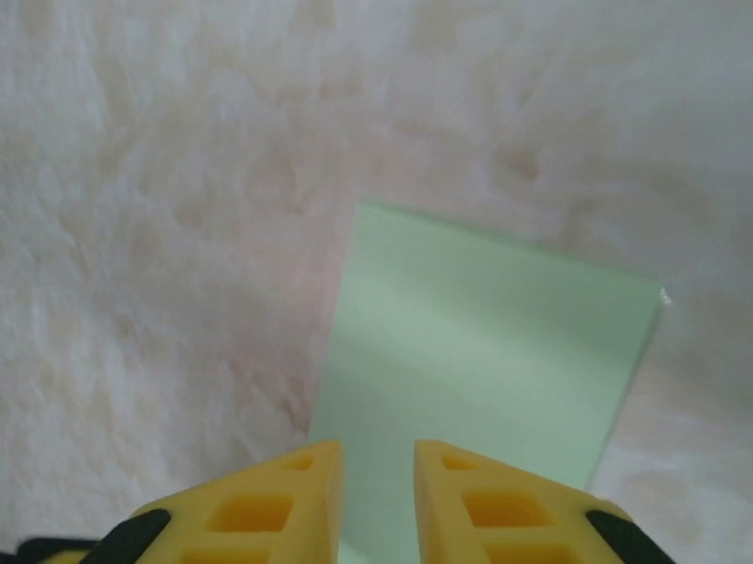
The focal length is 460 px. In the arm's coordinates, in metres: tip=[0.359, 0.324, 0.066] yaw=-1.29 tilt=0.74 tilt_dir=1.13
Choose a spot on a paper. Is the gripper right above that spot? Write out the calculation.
Paper: at (494, 353)
Where the gripper would land: (479, 406)
Offset right in the picture ≈ 0.005 m
Offset up in the picture ≈ 0.017 m
Picture right, in the arm's axes = (cos(yaw), sin(yaw)) = (cos(-1.29), sin(-1.29)) = (0.277, -0.961)
Picture up, in the arm's axes = (-sin(yaw), cos(yaw)) = (0.961, 0.277)
Move = offset right * picture right + offset up * picture up = 0.005 * (0.277, -0.961) + 0.017 * (0.961, 0.277) = (0.018, 0.000) m
Goal = tip + move = (0.359, 0.324) + (0.018, 0.000) = (0.377, 0.324) m
Distance to move = sqrt(0.018^2 + 0.000^2) = 0.018 m
Lined up (within 0.02 m)? 0.018 < 0.02, so yes
